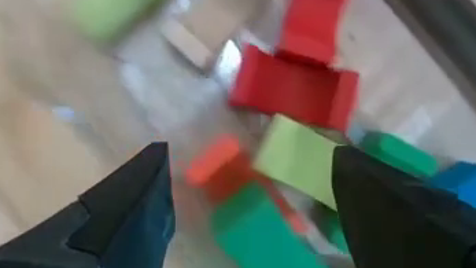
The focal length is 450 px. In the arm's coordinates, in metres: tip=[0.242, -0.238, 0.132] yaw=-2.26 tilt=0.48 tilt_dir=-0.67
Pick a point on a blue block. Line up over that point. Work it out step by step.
Blue block: pixel (467, 179)
Where the gripper would land: (237, 151)
Gap right in the picture ~ 0.110 m
Gap up in the picture ~ -0.012 m
Picture right, in the arm's axes = (cos(yaw), sin(yaw)) = (cos(-2.26), sin(-2.26)) = (-0.636, -0.772)
Picture up, in the arm's axes = (-sin(yaw), cos(yaw)) = (0.772, -0.636)
Move = gap right * picture right + gap up * picture up = 0.110 * (-0.636, -0.772) + (-0.012) * (0.772, -0.636) = (-0.079, -0.077) m
Goal = tip + move = (0.242, -0.238) + (-0.079, -0.077) = (0.163, -0.315) m
Length of the move = sqrt((-0.079)**2 + (-0.077)**2) = 0.110 m
Lined up before moving (within 0.02 m)? 0.110 >= 0.02, so no
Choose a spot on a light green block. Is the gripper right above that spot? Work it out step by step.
Light green block: pixel (295, 154)
Where the gripper would land: (237, 151)
Gap right in the picture ~ 0.028 m
Gap up in the picture ~ -0.001 m
Picture right, in the arm's axes = (cos(yaw), sin(yaw)) = (cos(-2.26), sin(-2.26)) = (-0.636, -0.772)
Picture up, in the arm's axes = (-sin(yaw), cos(yaw)) = (0.772, -0.636)
Move = gap right * picture right + gap up * picture up = 0.028 * (-0.636, -0.772) + (-0.001) * (0.772, -0.636) = (-0.019, -0.021) m
Goal = tip + move = (0.242, -0.238) + (-0.019, -0.021) = (0.223, -0.259) m
Length of the move = sqrt((-0.019)**2 + (-0.021)**2) = 0.028 m
Lined up (within 0.02 m)? 0.028 >= 0.02, so no
